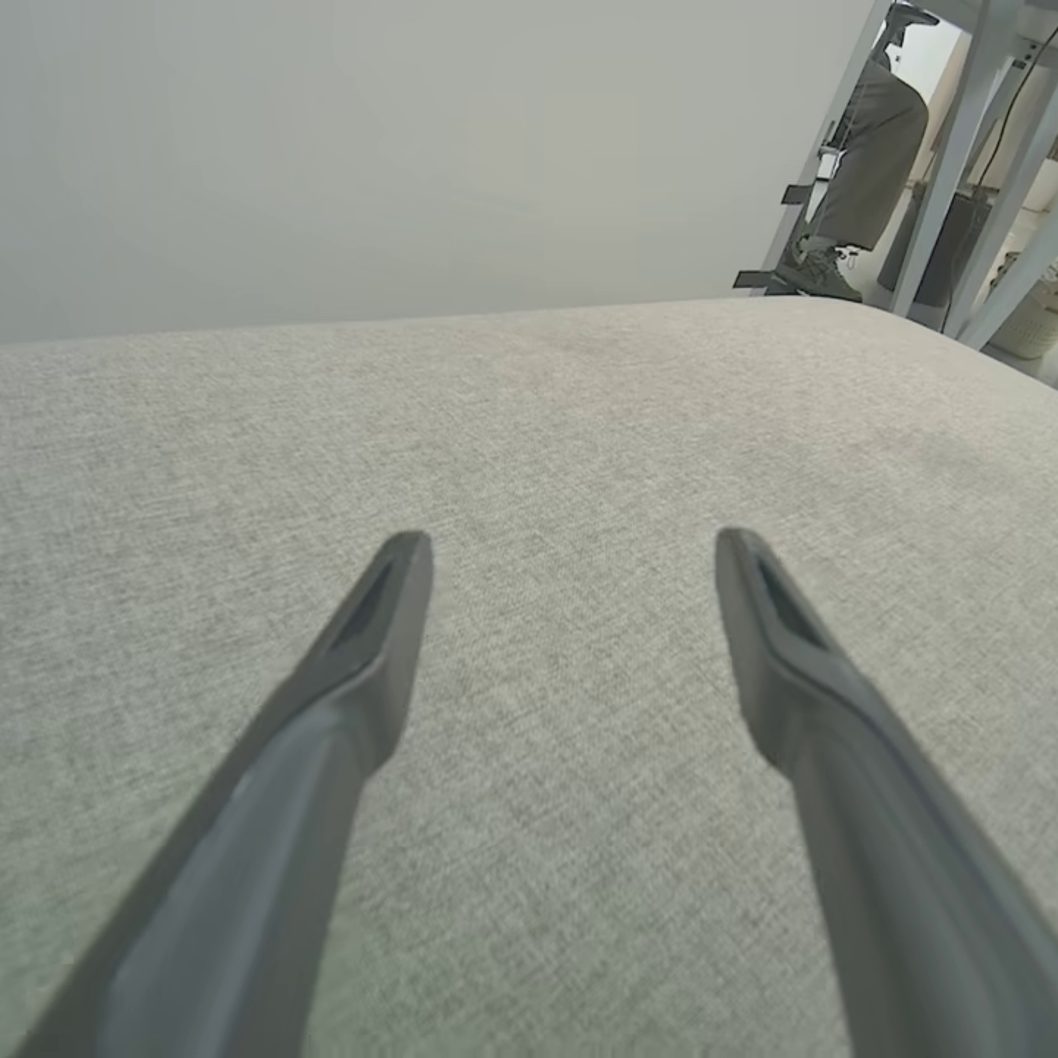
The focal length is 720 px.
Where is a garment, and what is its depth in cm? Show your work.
Position in the image: (886, 115)
Opposite edges: (834, 244), (900, 80)
Apparent size = √((900 - 834)² + (244 - 80)²) = 177 px
Real size ≈ 32.1 cm
Distance = focal length × real size / apparent size = 720 × 32.1 / 177 = 130.6 cm
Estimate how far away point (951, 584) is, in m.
0.214
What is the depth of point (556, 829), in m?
0.118
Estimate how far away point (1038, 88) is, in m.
0.987
